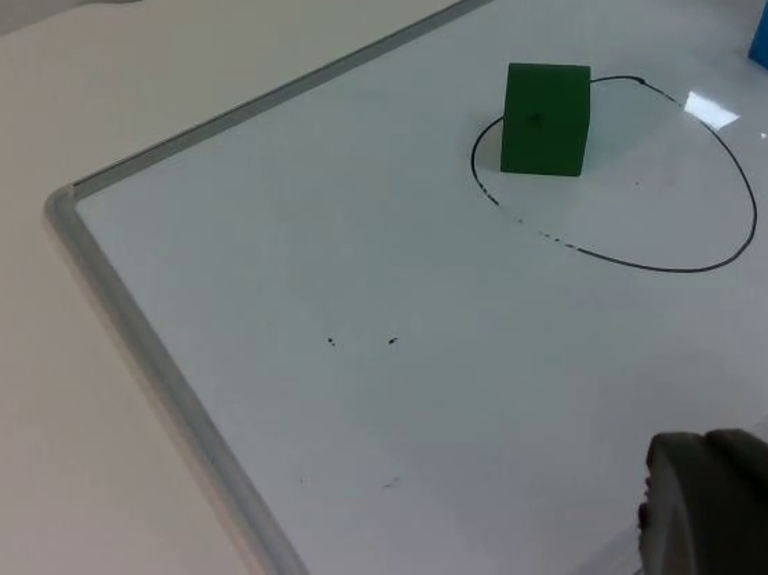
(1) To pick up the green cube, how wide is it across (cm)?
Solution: Approximately 4.9 centimetres.
